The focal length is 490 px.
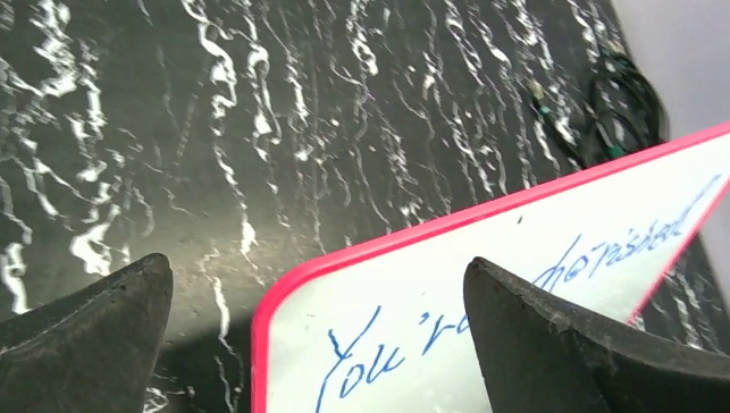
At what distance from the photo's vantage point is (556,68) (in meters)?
0.73

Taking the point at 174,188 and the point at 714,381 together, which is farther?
the point at 174,188

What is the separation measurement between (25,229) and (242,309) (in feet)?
0.58

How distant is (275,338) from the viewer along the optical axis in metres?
0.20

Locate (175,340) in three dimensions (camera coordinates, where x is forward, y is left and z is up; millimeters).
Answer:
(373, 149, -106)

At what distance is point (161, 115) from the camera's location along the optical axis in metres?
0.41

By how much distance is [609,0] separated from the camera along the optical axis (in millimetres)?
859

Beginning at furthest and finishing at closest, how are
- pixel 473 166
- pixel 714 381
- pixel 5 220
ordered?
pixel 473 166 → pixel 5 220 → pixel 714 381

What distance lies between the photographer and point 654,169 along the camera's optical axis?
1.007ft

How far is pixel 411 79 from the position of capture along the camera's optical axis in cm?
57.7

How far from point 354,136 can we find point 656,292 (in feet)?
1.63

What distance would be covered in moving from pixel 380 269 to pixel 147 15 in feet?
1.19

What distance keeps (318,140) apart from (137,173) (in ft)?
0.58

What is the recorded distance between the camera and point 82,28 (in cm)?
39.7

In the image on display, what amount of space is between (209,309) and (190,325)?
0.02m

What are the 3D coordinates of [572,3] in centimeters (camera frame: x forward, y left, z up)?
(79.8, -32.6, 32.0)

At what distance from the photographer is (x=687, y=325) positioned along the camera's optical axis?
0.73m

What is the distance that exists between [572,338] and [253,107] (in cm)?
41.6

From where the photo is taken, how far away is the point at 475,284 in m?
0.14

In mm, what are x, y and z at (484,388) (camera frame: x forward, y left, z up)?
(389, -92, -141)

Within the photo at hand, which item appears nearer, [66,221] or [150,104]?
[66,221]

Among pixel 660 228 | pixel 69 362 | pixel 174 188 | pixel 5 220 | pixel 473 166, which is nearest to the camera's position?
pixel 69 362

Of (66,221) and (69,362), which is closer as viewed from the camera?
(69,362)
